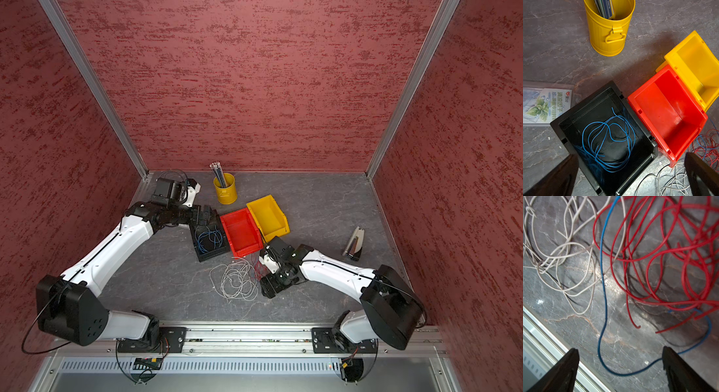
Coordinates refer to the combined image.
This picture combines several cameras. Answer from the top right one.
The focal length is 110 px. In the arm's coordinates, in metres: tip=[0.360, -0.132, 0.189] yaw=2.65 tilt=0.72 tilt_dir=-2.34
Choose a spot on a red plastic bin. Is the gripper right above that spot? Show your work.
Red plastic bin: pixel (663, 106)
Spot straight below the gripper: (613, 135)
Offset right in the image ≈ 0.132 m
Offset up in the image ≈ 0.065 m
Image right, in the arm's axes = (cos(yaw), sin(yaw)) = (cos(2.65), sin(2.65)) = (-0.882, 0.472)
Image up, in the arm's axes = (-sin(yaw), cos(yaw)) = (-0.472, -0.882)
Move = offset right × image right + offset up × image up = 0.132 × (-0.882, 0.472) + 0.065 × (-0.472, -0.882) = (-0.147, 0.005) m
Goal = tip + move = (0.360, -0.132) + (-0.147, 0.005) = (0.213, -0.127) m
Distance to move = √((-0.147)² + 0.005²) = 0.147 m
Lined up (within 0.02 m)? 0.147 ≥ 0.02, so no
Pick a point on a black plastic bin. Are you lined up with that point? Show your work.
Black plastic bin: pixel (643, 134)
Spot straight below the gripper: (613, 135)
Offset right in the image ≈ 0.050 m
Offset up in the image ≈ 0.006 m
Image right, in the arm's axes = (cos(yaw), sin(yaw)) = (cos(2.65), sin(2.65)) = (-0.882, 0.472)
Image up, in the arm's axes = (-sin(yaw), cos(yaw)) = (-0.472, -0.882)
Move = offset right × image right + offset up × image up = 0.050 × (-0.882, 0.472) + 0.006 × (-0.472, -0.882) = (-0.047, 0.018) m
Goal = tip + move = (0.360, -0.132) + (-0.047, 0.018) = (0.313, -0.114) m
Distance to move = √((-0.047)² + 0.018²) = 0.050 m
Lined up (within 0.02 m)? 0.050 ≥ 0.02, so no
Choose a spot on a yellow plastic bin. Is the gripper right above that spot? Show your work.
Yellow plastic bin: pixel (698, 65)
Spot straight below the gripper: (613, 135)
Offset right in the image ≈ 0.233 m
Offset up in the image ≈ 0.176 m
Image right, in the arm's axes = (cos(yaw), sin(yaw)) = (cos(2.65), sin(2.65)) = (-0.882, 0.472)
Image up, in the arm's axes = (-sin(yaw), cos(yaw)) = (-0.472, -0.882)
Move = offset right × image right + offset up × image up = 0.233 × (-0.882, 0.472) + 0.176 × (-0.472, -0.882) = (-0.289, -0.045) m
Goal = tip + move = (0.360, -0.132) + (-0.289, -0.045) = (0.071, -0.177) m
Distance to move = √((-0.289)² + (-0.045)²) = 0.292 m
Lined up (within 0.02 m)? 0.292 ≥ 0.02, so no
